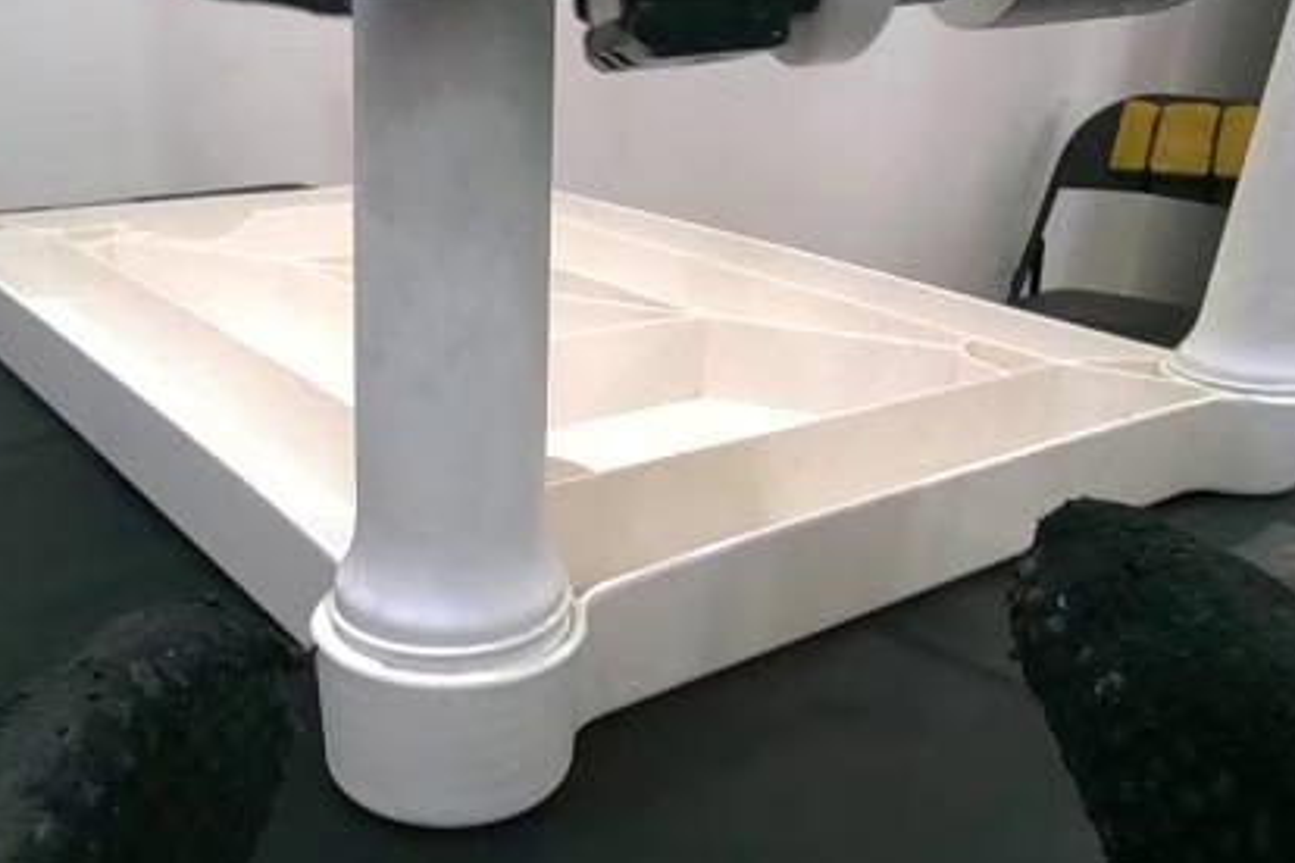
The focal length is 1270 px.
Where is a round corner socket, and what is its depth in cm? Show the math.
Position in the image: (439, 748)
Edges: (322, 710), (575, 713)
Size in pixels = sqrt((575 - 322)**2 + (713 - 710)**2) = 253 px
Physical size ~ 4.5 cm
Distance from the camera = focal length * physical size / size in pixels = 1270 * 4.5 / 253 = 22.6 cm
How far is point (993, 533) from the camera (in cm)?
32.7
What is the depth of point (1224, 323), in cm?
41.2
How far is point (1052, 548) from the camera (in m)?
0.094
